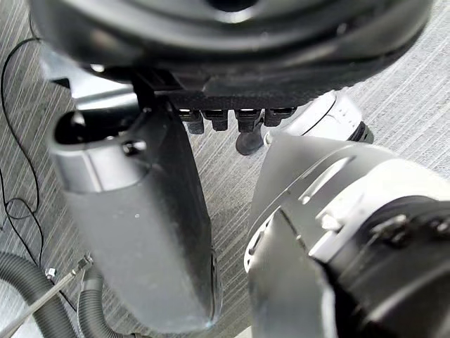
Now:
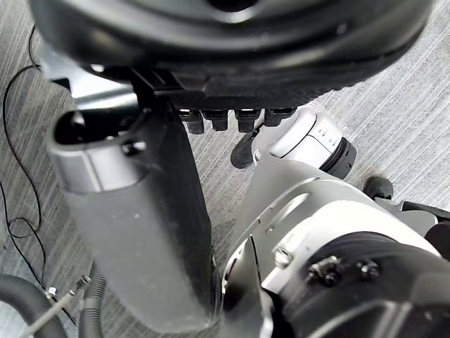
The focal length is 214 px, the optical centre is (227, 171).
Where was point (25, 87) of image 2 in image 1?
[25, 61]
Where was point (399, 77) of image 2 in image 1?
[414, 67]
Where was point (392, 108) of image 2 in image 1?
[404, 98]
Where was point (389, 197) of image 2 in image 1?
hidden
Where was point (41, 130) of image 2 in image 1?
[40, 108]
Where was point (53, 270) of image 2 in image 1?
[51, 253]
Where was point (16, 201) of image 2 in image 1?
[14, 181]
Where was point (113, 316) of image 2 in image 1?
[111, 301]
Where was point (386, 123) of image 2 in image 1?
[397, 114]
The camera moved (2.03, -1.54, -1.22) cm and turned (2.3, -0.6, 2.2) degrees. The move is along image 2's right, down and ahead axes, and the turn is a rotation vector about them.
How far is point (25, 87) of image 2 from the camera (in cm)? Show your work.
In image 1: (25, 61)
Lens distortion: small
Without the rotation = (25, 61) rotated by (-2.3, 0.6, -2.2) degrees = (29, 80)
Disparity in y = 80 - 87 = -7 px, too small to triangulate
Depth by eye ~ 73.3 cm
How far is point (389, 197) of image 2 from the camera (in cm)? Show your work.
In image 1: hidden, so can't triangulate
Depth by eye ~ 56.5 cm
